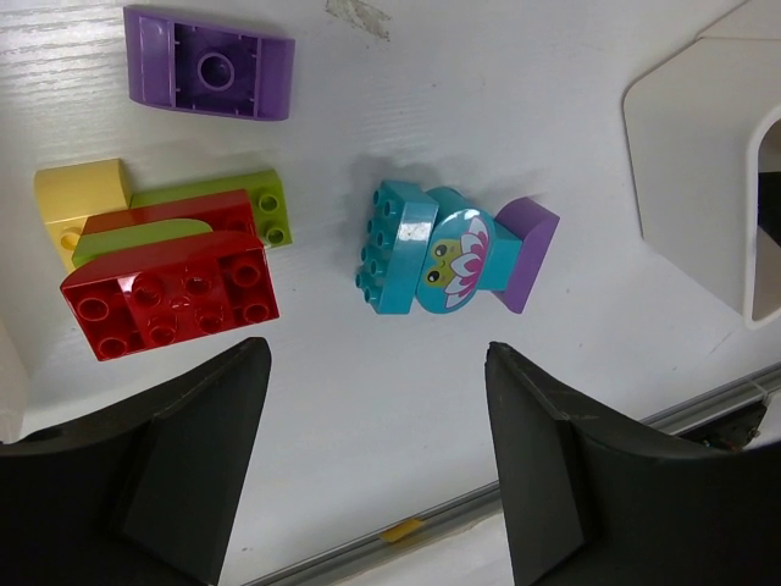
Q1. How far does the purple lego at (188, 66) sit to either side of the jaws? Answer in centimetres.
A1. Left 7.0 centimetres.

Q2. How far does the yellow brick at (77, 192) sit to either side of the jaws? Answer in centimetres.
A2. Left 12.0 centimetres.

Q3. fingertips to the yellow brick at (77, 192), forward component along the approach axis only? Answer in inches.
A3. About 2.8 inches.

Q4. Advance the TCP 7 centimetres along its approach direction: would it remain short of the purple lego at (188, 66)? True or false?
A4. True.

